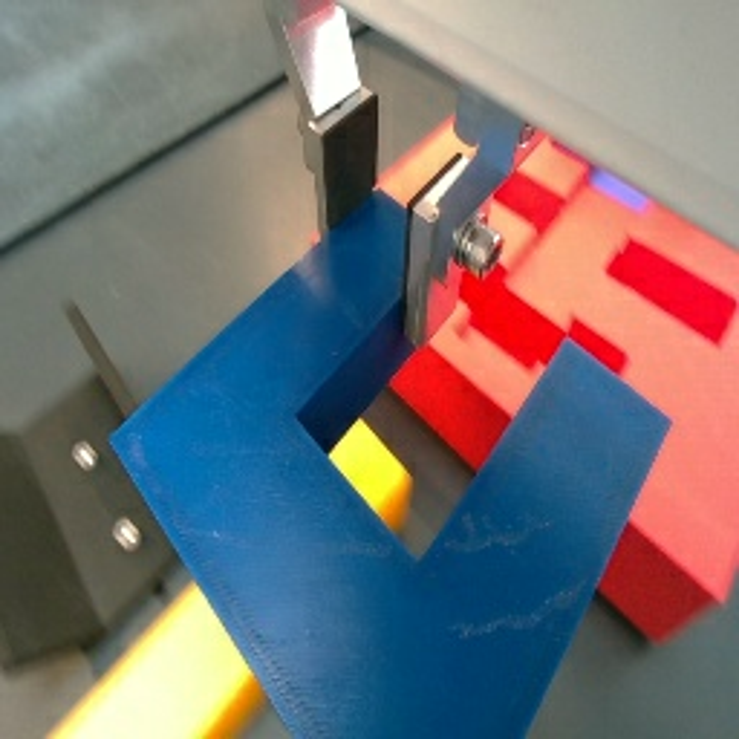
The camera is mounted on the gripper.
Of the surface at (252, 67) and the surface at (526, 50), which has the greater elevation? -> the surface at (526, 50)
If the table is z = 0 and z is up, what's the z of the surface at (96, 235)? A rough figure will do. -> ~0.00 meters
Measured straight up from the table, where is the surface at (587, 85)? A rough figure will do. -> ~0.20 meters
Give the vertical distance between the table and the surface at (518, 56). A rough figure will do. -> ~0.20 meters
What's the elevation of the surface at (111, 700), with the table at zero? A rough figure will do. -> ~0.04 meters
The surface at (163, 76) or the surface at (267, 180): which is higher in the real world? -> the surface at (163, 76)
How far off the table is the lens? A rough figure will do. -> ~0.23 meters
